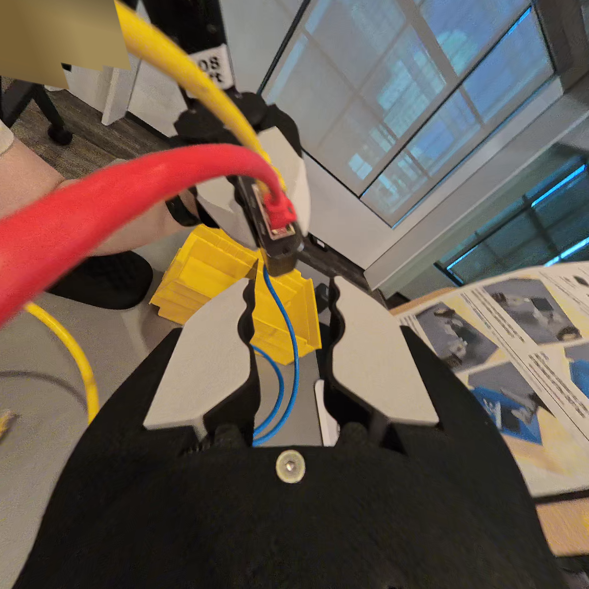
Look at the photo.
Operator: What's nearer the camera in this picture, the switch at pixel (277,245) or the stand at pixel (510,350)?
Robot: switch
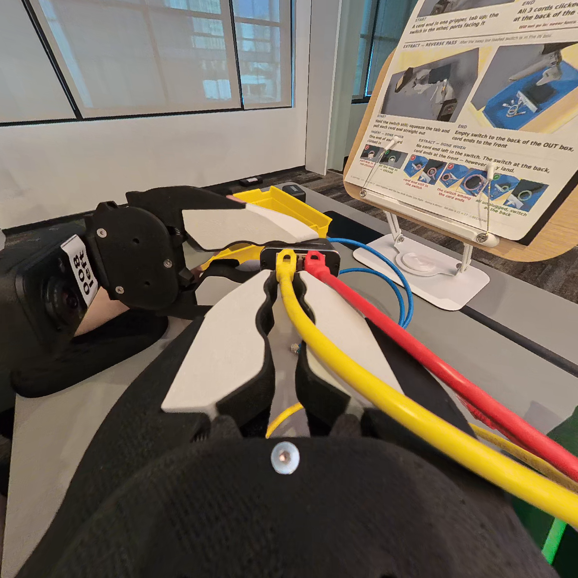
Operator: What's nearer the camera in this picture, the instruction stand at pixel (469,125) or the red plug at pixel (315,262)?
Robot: red plug
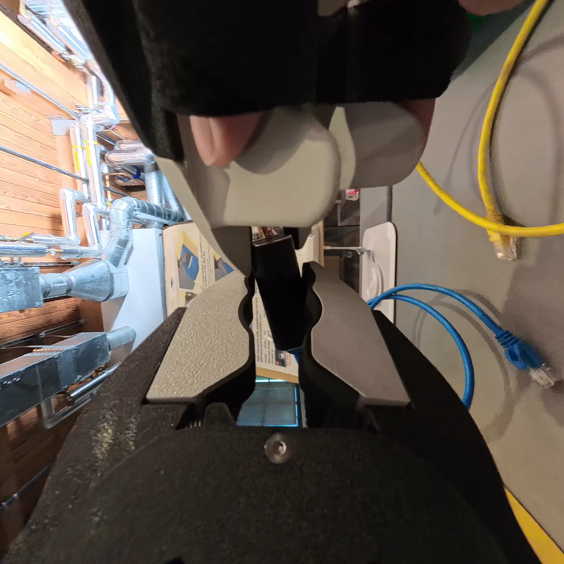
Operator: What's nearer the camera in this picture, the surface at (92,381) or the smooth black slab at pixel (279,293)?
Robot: smooth black slab at pixel (279,293)
